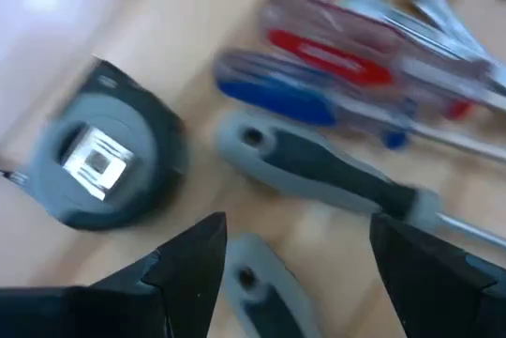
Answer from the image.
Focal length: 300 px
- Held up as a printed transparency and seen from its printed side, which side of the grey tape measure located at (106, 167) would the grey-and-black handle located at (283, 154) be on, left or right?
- Right
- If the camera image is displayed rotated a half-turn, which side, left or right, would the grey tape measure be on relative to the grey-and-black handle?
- Right
